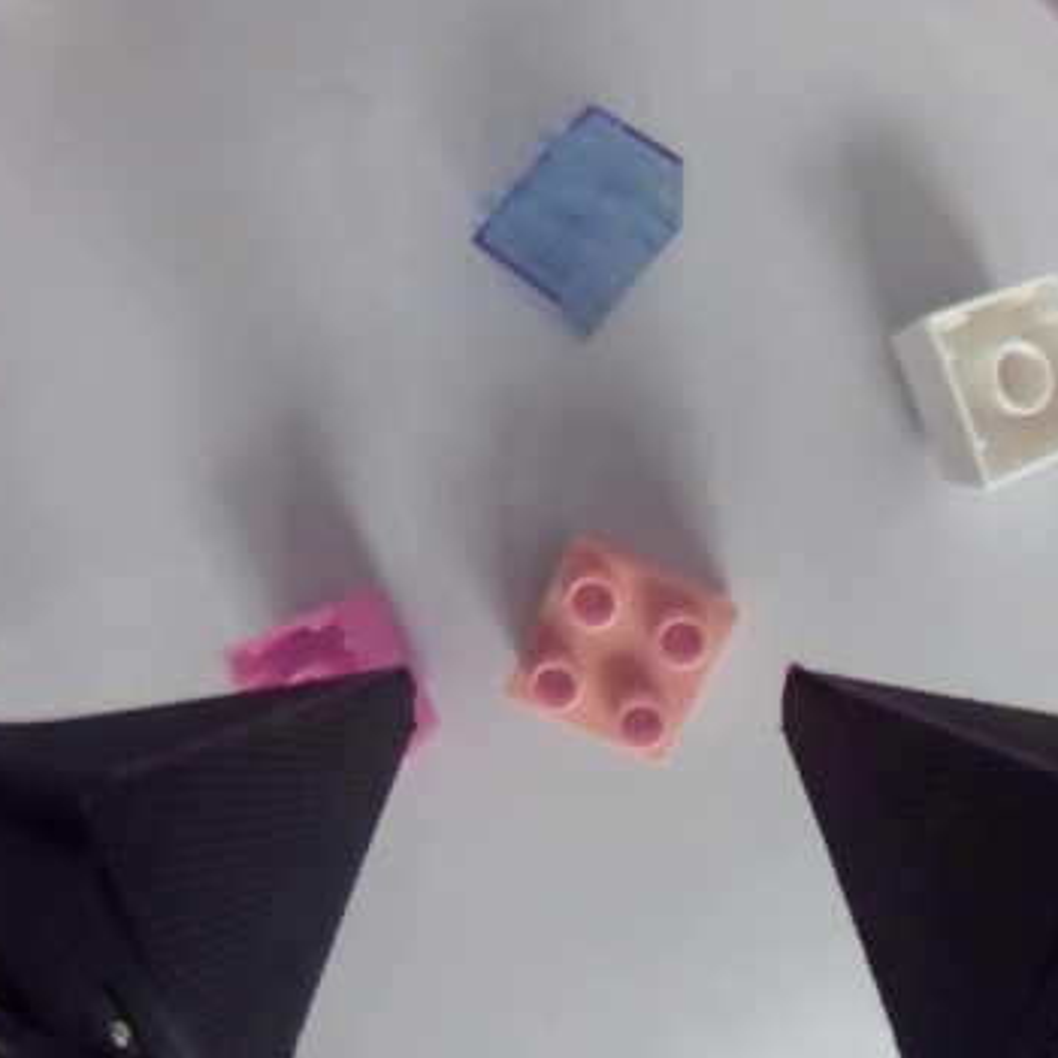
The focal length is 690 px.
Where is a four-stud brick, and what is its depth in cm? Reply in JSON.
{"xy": [621, 651], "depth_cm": 11.4}
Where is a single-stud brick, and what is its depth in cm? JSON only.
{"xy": [1008, 379], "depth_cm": 10.6}
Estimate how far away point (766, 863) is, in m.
0.133
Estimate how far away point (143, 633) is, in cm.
14.5
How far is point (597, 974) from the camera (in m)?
0.138
